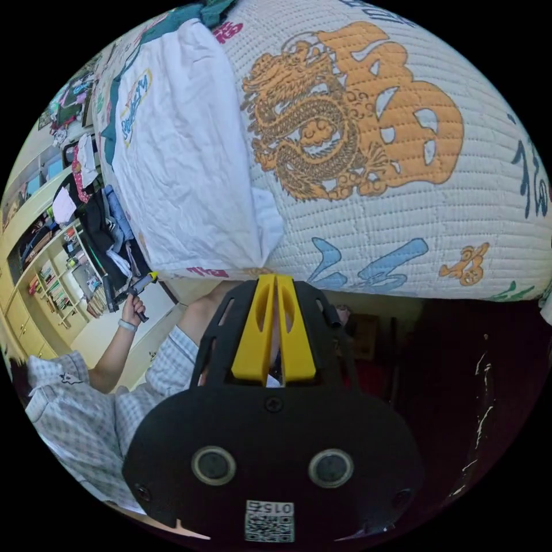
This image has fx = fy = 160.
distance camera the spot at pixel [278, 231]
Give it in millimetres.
About 158 mm
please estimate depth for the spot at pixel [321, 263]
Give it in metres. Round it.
About 0.16 m
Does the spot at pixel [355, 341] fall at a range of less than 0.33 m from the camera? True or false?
False
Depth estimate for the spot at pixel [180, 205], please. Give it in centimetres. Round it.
About 21 cm
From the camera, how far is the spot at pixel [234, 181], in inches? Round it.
About 5 in
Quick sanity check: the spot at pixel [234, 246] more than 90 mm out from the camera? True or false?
True
